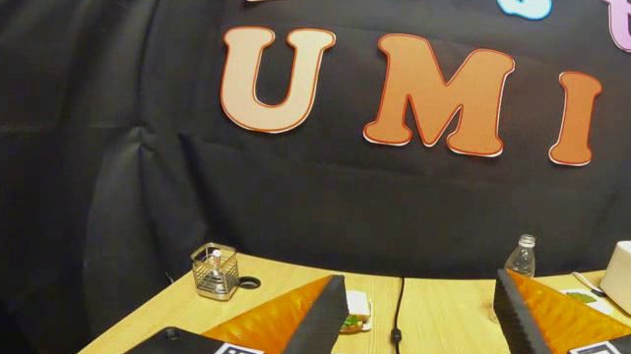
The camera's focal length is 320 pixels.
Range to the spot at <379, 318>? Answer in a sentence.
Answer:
The z-distance from the camera to the spot at <379, 318> is 59.3 cm.
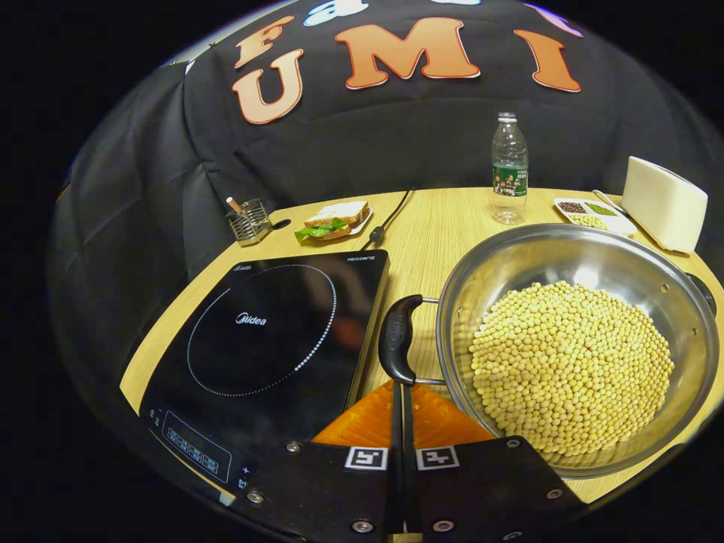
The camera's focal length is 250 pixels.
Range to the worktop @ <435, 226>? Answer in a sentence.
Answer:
The z-distance from the camera to the worktop @ <435, 226> is 41.2 cm.
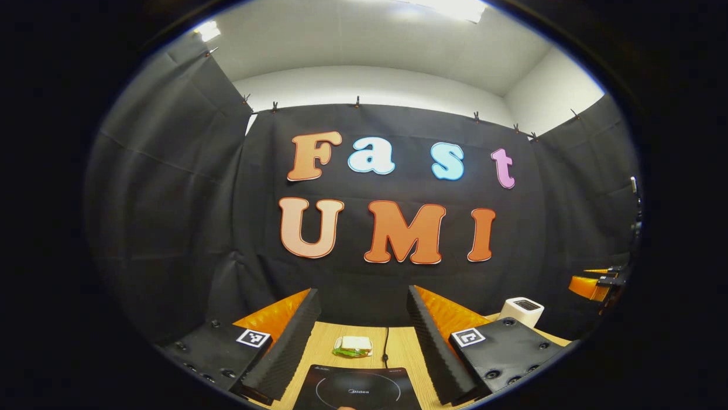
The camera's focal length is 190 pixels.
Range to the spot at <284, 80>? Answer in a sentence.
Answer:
The z-distance from the camera to the spot at <284, 80> is 120.4 cm.
